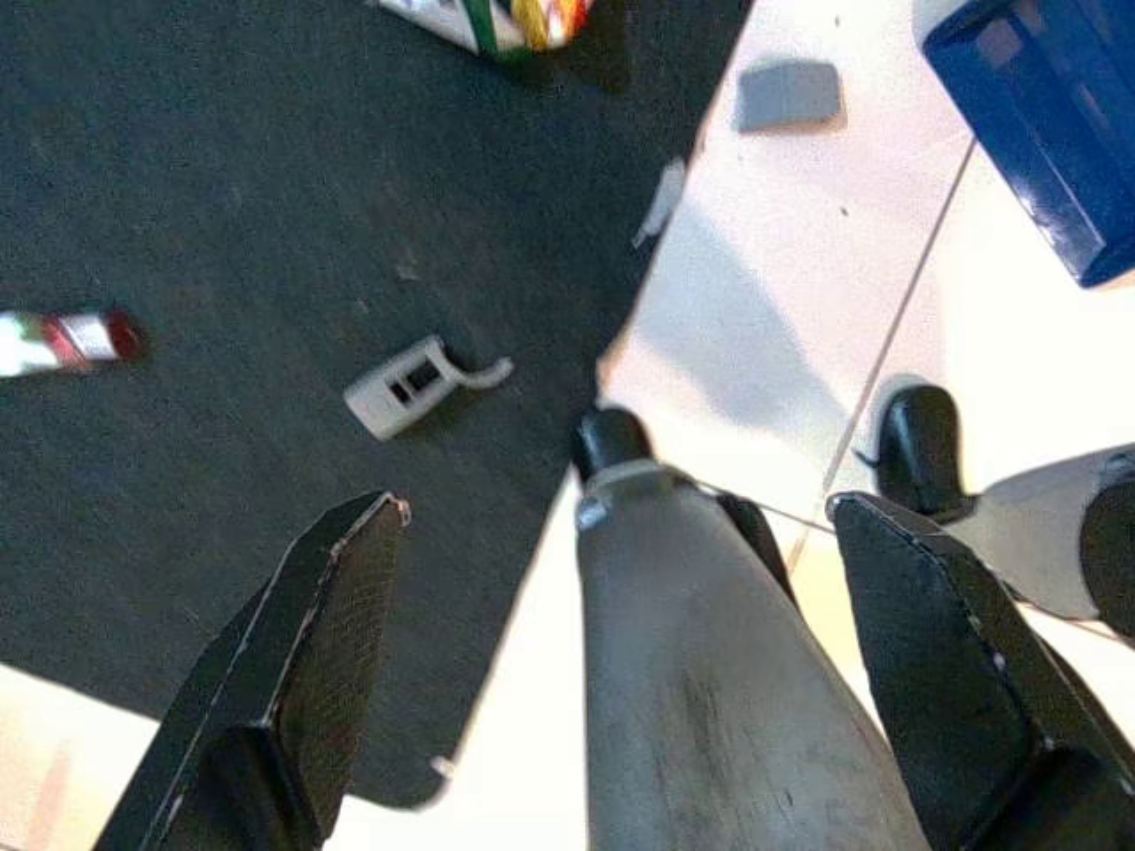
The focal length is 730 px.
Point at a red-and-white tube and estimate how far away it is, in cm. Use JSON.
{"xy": [64, 337], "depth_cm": 60.3}
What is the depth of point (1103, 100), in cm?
63.1
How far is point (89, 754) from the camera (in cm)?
70.3
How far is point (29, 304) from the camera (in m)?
0.622
